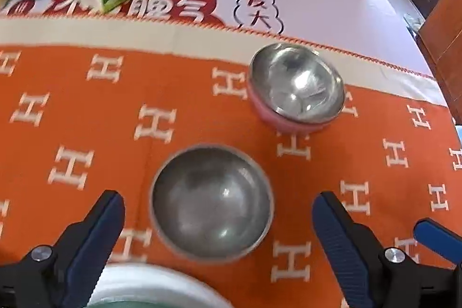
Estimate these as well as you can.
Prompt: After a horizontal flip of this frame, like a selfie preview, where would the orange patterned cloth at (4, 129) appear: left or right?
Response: Right.

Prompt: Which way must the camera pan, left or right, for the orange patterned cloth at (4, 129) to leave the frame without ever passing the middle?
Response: Right.

